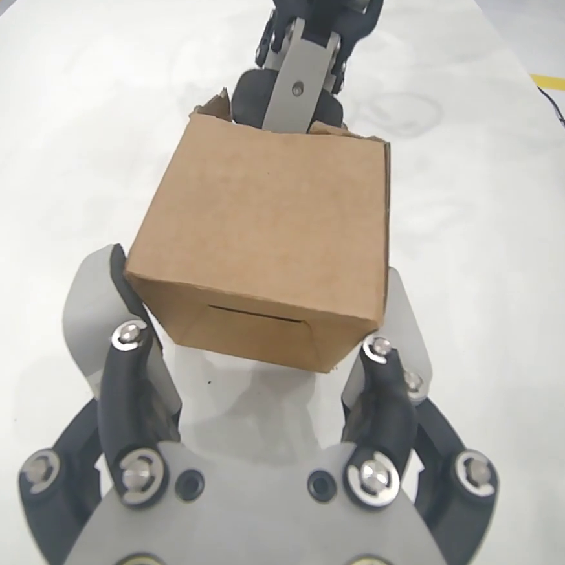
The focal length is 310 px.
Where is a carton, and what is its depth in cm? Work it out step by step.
Position in the image: (266, 233)
Opposite edges: (143, 220), (387, 264)
Size in pixels = √((387 - 143)² + (264 - 220)²) = 248 px
Actual size ≈ 7.6 cm
Distance = focal length × actual size / size in pixels = 310 × 7.6 / 248 = 9.5 cm
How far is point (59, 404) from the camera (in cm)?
14.7
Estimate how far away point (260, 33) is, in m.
0.31
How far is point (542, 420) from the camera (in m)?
0.15
